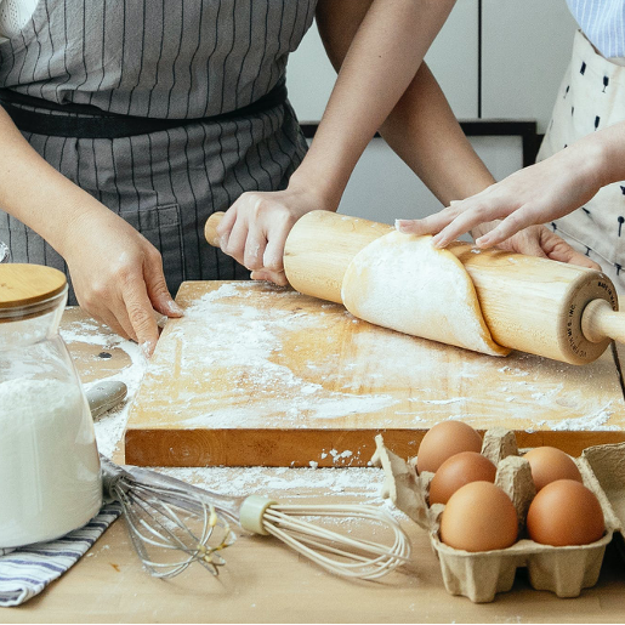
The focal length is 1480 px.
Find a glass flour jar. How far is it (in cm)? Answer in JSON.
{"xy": [5, 414], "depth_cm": 92.5}
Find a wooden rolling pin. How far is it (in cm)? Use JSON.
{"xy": [511, 297], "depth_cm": 121.0}
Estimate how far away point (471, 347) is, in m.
1.24
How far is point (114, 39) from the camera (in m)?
1.40
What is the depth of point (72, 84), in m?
1.43
